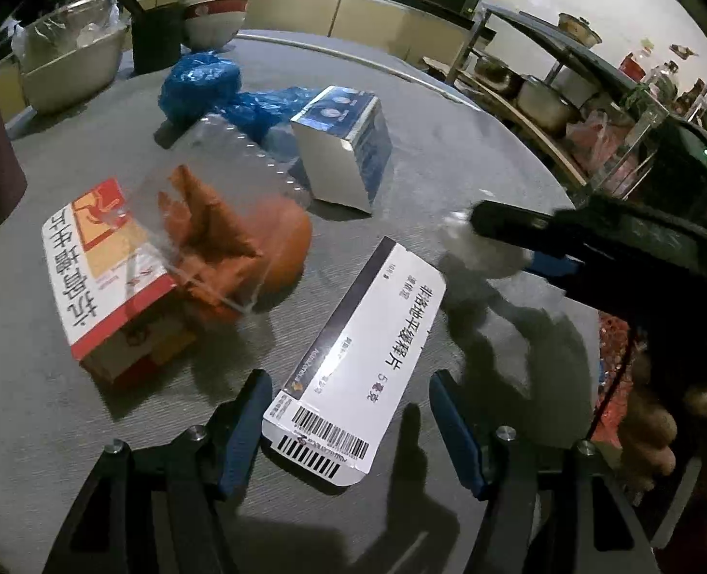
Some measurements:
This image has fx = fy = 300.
**How far away does the surface at (496, 230) sit from the point where this was shot?**
Roughly 13.0 centimetres

**I'd like to know which is nearer the camera: the surface at (552, 386) or the surface at (307, 498).**
The surface at (307, 498)

**How far apart are the surface at (496, 230) and the surface at (422, 536) in real space, point to point?**
Roughly 15.2 centimetres

**Work out how much farther the surface at (270, 87) lies from the camera than the surface at (529, 421) does.**
Roughly 12.1 centimetres

**How far does the camera sit from the surface at (276, 120)?**
Roughly 18.1 centimetres

**Where along the depth axis is the surface at (422, 536), counting from the camera?**
Roughly 10.0 centimetres

